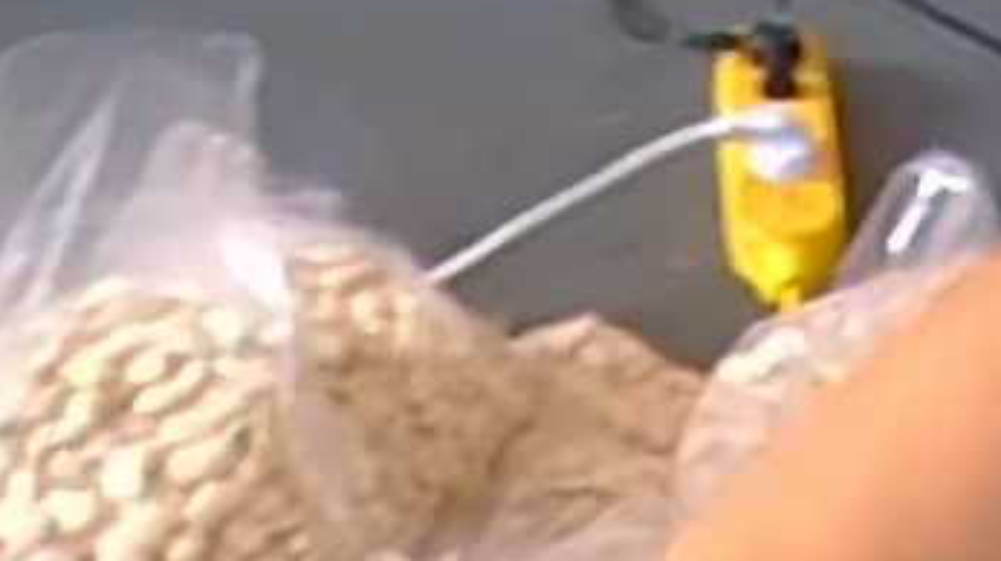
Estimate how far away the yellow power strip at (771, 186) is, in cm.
108.8
